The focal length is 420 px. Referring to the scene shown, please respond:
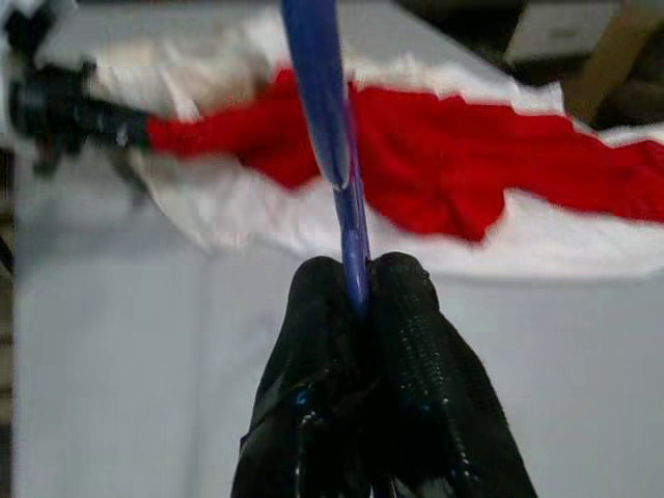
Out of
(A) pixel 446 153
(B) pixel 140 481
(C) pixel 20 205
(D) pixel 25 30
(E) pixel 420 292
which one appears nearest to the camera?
(E) pixel 420 292

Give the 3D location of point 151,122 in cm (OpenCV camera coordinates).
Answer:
(-14.1, -9.5, 31.9)

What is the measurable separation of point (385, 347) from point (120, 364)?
0.853ft

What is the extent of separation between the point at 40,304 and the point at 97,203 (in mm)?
113

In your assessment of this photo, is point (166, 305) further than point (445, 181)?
No

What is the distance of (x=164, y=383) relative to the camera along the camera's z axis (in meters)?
0.266

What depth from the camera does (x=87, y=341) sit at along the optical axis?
279mm

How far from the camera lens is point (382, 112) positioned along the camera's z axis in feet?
1.571

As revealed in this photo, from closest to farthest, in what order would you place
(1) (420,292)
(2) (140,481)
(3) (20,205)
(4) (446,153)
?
(1) (420,292) < (2) (140,481) < (3) (20,205) < (4) (446,153)

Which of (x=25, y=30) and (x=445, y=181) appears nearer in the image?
(x=25, y=30)

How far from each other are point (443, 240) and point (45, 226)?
345 millimetres

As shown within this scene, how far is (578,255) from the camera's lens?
0.411m

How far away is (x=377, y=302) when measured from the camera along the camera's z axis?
0.244 feet

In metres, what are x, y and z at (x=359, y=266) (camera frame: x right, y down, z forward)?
(0.004, 0.004, 0.077)

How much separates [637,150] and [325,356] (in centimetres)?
59.6

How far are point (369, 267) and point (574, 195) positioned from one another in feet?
1.513

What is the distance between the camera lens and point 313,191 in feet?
1.258

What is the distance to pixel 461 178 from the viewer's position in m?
0.425

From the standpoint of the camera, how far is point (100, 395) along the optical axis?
0.254 meters

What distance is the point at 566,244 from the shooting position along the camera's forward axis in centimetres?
41.9

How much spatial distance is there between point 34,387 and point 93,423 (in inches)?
1.84

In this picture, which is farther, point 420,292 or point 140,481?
point 140,481

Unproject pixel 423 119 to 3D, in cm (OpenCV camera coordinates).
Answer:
(10.3, -14.9, 49.2)
